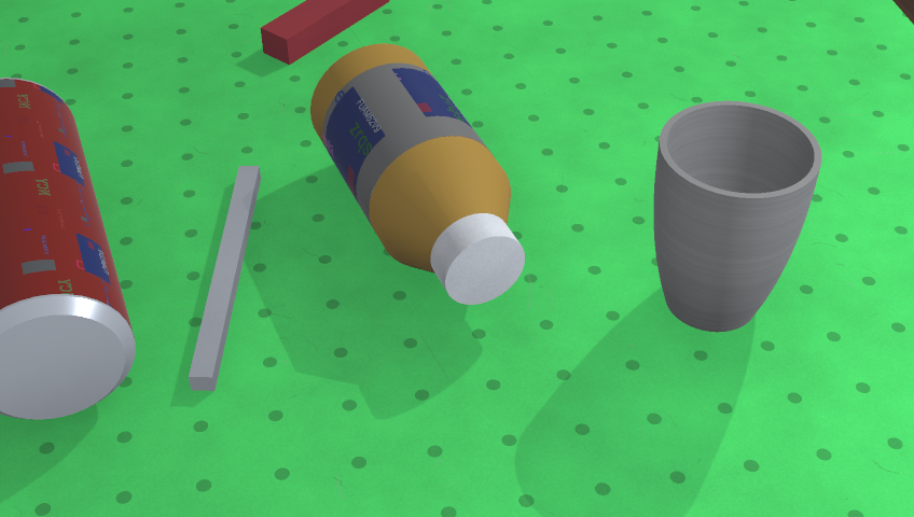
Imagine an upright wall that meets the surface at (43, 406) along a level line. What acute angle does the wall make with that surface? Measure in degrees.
0
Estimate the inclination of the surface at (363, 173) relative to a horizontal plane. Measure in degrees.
67
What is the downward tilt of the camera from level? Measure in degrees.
42
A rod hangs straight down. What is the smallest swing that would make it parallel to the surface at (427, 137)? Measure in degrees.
86
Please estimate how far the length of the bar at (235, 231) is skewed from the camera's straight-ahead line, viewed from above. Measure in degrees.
1
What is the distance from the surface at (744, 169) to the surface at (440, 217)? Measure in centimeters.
11
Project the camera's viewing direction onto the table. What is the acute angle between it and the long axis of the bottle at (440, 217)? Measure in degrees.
24
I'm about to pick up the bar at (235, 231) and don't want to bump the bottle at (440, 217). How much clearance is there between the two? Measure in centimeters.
3
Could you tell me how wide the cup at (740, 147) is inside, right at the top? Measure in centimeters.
5
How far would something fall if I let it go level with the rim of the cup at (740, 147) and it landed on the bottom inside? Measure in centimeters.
6
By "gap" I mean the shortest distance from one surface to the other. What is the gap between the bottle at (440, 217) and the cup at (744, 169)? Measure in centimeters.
5
